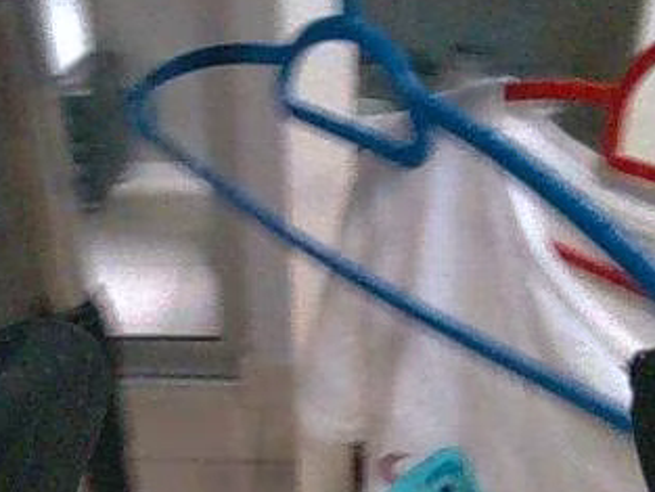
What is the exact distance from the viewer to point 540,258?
0.358m

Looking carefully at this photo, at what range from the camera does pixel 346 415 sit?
19.88 inches

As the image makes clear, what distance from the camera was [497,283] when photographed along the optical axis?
378mm

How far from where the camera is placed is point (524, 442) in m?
0.422

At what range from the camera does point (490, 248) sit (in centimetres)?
37.6

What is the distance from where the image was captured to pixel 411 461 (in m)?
0.472

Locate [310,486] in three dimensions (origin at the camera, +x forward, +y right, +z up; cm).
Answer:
(96.9, -2.0, -28.1)

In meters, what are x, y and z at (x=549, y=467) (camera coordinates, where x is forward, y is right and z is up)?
(0.418, 0.110, -0.111)

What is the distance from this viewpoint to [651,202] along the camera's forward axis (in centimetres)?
32.6

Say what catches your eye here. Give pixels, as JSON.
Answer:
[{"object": "blue hanger", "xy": [356, 97]}]

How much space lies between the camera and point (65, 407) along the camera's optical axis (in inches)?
3.33

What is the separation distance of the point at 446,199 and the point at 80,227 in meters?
0.163
